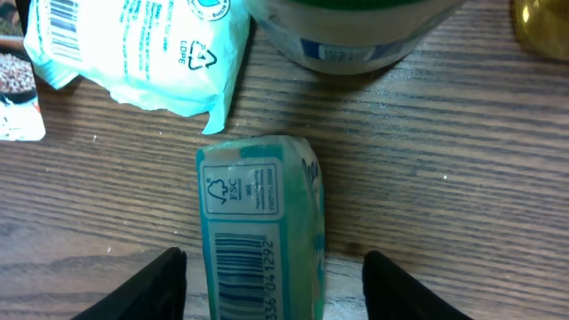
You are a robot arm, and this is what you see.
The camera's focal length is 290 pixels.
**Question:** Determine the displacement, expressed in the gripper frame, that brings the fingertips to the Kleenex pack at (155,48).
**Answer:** left by 4.1cm, up by 6.5cm, forward by 2.7cm

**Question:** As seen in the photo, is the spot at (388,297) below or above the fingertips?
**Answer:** below

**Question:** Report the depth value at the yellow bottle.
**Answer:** 9.4cm

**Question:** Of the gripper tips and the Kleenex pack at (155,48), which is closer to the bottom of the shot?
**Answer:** the gripper tips

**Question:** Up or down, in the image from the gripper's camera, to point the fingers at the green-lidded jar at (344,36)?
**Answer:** up

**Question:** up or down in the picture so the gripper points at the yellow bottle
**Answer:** up

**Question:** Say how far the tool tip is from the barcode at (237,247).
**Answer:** 3.6cm

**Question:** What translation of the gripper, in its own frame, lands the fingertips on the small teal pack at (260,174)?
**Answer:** left by 0.4cm, up by 4.3cm, back by 1.8cm

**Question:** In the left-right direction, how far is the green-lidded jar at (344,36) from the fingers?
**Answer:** right by 1.3cm

